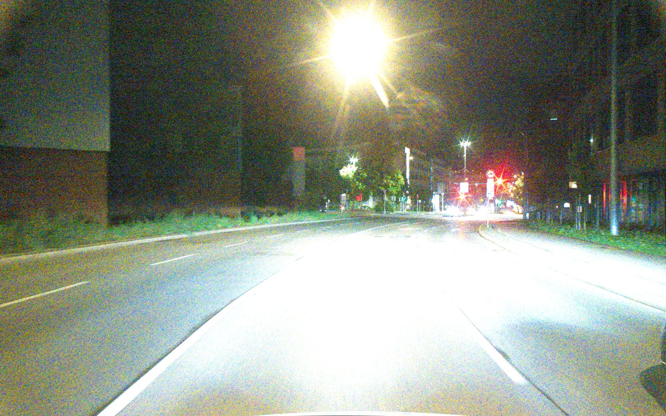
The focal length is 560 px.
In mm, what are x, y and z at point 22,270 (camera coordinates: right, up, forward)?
(-6810, -1355, 12083)

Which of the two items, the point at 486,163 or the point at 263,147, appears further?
the point at 263,147

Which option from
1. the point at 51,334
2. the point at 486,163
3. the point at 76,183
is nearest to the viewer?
the point at 51,334

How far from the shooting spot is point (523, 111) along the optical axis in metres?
66.4

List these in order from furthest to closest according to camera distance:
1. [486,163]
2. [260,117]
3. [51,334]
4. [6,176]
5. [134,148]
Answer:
[260,117], [486,163], [134,148], [6,176], [51,334]

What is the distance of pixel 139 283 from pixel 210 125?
90.3 feet

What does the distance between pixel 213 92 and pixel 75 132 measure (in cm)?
994

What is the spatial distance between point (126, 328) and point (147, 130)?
28.2 metres

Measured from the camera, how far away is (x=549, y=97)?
63733 millimetres

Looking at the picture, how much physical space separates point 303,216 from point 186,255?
30.8 meters

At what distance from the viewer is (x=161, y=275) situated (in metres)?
11.7

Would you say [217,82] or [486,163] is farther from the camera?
[486,163]

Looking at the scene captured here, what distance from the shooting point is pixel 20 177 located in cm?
2524

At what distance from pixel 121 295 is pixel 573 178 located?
26.8m

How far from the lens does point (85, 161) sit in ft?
88.7

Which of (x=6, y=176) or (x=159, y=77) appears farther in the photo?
(x=159, y=77)

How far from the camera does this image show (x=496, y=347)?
6.24 m

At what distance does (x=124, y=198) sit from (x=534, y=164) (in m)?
44.5

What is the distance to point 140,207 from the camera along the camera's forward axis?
43.8 m

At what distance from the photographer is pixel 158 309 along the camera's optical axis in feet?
26.7

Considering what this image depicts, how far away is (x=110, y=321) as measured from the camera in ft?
23.8

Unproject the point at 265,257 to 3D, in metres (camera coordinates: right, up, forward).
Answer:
(-2.13, -1.47, 16.26)

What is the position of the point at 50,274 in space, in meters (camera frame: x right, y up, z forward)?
(-5.98, -1.37, 11.63)
